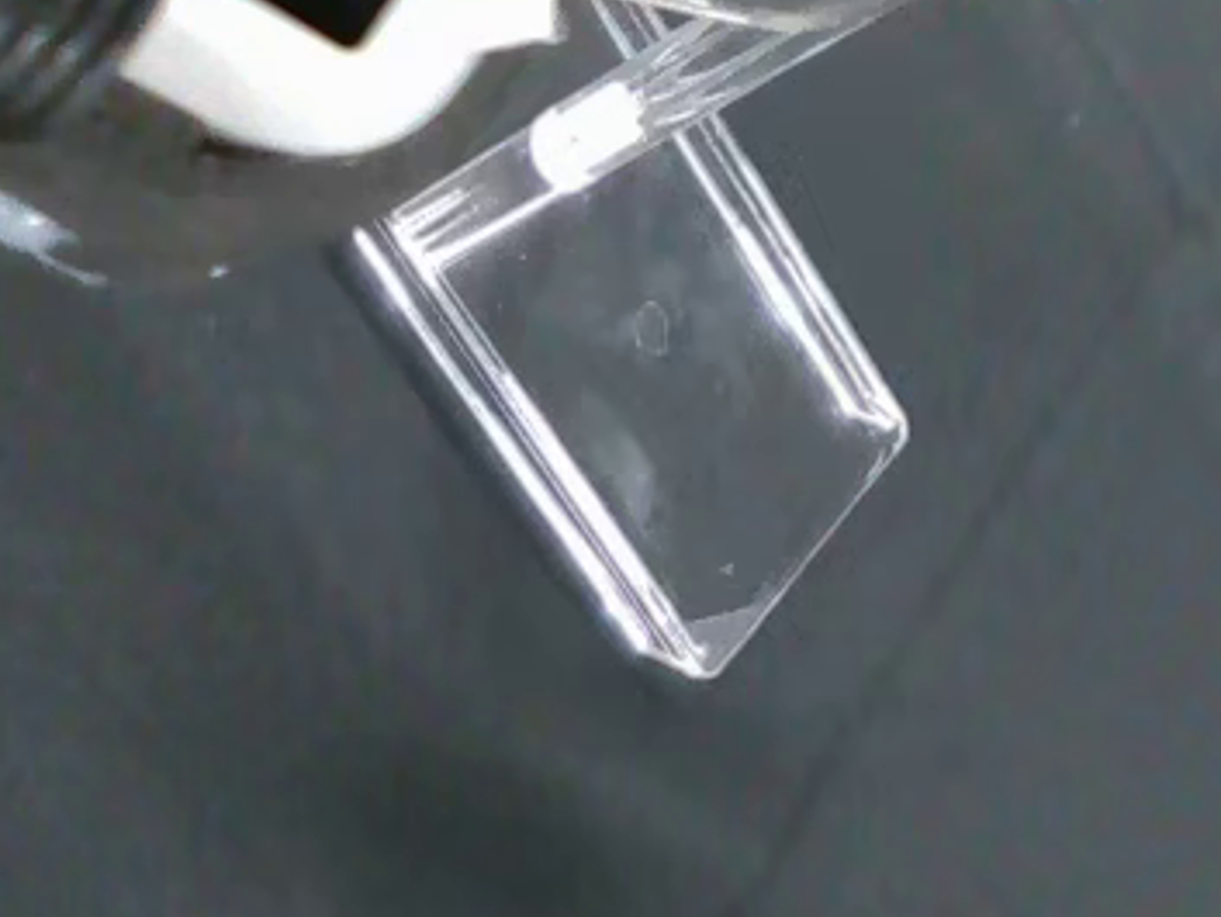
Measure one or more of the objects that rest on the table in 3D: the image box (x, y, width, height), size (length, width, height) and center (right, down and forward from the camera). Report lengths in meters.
- clear plastic tray: [353, 3, 553, 675]; [0.113, 0.100, 0.049]; [0.024, -0.028, 0.423] m

